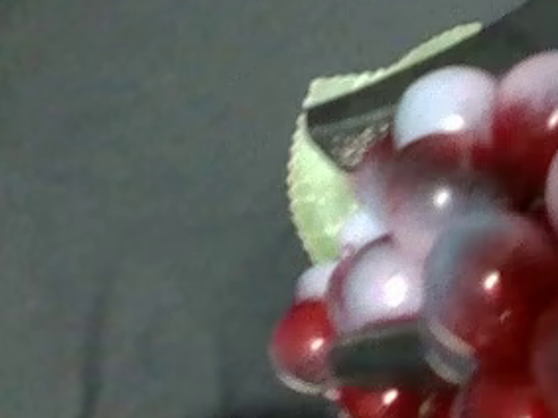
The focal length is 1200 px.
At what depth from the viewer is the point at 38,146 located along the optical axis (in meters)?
0.426

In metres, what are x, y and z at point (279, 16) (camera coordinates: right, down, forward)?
(0.000, -0.073, 0.457)

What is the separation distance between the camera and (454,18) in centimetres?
47.4

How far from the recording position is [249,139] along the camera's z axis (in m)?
0.444

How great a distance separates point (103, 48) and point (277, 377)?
0.133 m

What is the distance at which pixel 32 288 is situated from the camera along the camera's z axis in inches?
16.37

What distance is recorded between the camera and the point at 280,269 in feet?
1.429

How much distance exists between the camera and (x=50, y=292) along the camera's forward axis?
41.6 centimetres

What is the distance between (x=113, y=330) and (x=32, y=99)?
0.279 ft

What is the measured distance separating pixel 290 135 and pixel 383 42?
0.055m

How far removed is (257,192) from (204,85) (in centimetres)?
4.4

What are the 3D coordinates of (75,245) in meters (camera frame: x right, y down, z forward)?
(-0.069, 0.012, 0.422)

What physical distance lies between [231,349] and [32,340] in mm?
66

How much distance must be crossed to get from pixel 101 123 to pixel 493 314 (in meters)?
0.295

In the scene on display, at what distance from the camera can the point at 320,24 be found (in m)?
0.460

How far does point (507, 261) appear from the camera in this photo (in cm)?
15.6

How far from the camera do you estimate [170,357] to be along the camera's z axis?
42.0 cm

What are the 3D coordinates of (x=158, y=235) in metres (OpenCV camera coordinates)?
(-0.042, 0.009, 0.429)
